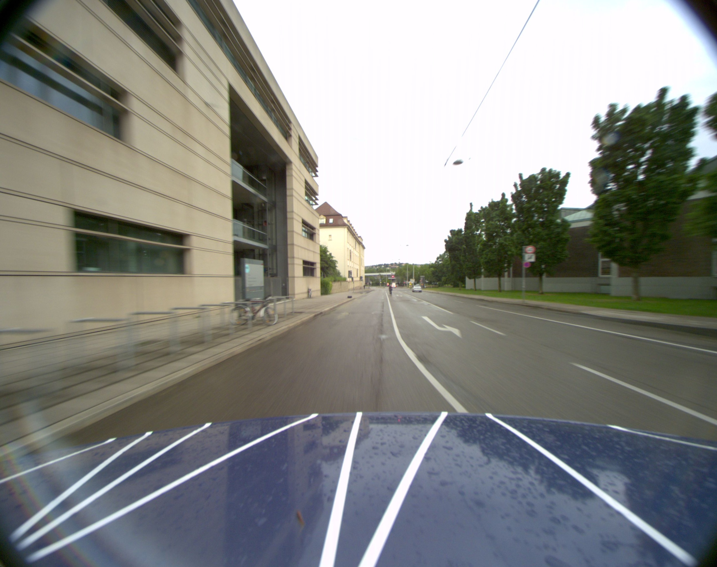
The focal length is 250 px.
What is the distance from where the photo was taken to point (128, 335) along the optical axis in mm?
7853

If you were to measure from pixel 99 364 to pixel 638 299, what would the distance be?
1117 inches

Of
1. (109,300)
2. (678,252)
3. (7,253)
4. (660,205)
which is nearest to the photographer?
(7,253)

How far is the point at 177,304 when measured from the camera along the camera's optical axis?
33.0ft

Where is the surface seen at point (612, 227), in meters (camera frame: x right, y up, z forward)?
(17.71, 4.08, 17.66)

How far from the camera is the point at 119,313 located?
7871 millimetres

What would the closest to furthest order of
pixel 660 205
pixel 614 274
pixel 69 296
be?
1. pixel 69 296
2. pixel 660 205
3. pixel 614 274

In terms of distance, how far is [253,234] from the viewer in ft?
84.2

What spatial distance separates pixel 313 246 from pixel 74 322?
75.6ft

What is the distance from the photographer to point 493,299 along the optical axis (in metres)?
25.1

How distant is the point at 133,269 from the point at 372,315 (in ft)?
32.6

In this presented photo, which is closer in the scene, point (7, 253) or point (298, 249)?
point (7, 253)

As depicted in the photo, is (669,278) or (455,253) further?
(455,253)

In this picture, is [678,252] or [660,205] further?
[678,252]

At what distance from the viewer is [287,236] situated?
25297 millimetres

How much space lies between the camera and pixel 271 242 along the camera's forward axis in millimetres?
25553

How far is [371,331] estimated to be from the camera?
898cm

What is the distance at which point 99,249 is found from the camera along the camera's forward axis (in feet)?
25.6

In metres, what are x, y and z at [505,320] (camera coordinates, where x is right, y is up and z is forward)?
(6.68, -1.56, 11.53)

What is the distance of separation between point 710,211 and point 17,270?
25.3 meters

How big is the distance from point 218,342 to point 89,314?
3.79 meters

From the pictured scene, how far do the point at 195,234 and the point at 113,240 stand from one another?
3.44 meters

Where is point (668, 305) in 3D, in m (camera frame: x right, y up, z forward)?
(18.13, -1.14, 14.80)
